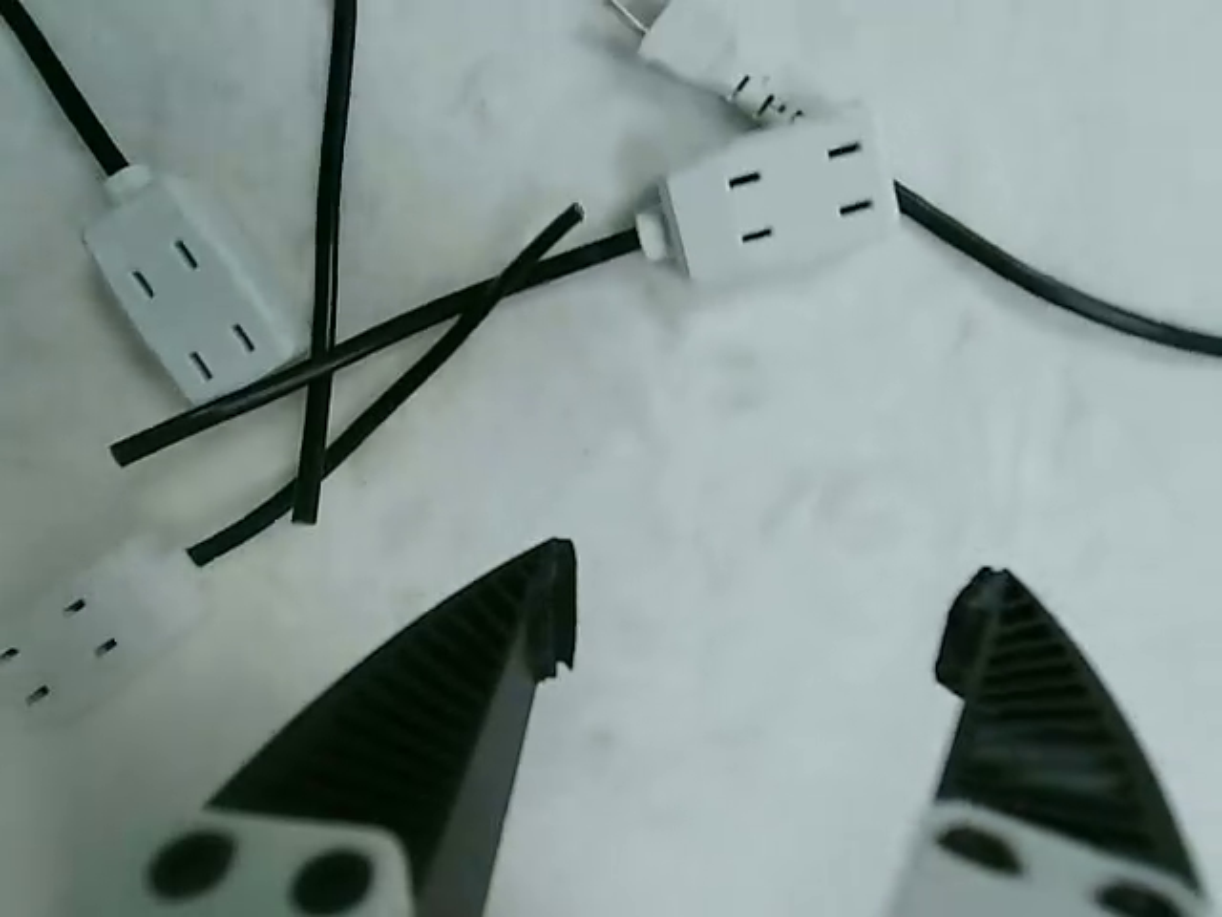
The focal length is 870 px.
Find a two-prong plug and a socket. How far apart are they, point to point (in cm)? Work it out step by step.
Two-prong plug: pixel (711, 46), depth ≈ 19.3 cm
Socket: pixel (783, 191), depth ≈ 18.5 cm
Offset across the image ≈ 3.7 cm
Depth offset = 19.3 − 18.5 = 0.8 cm
Distance = √(offset across the image² + depth offset²) = √(3.7² + 0.8²) = 3.8 cm
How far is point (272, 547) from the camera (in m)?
0.233
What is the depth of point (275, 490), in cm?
23.1
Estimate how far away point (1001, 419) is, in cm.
21.6
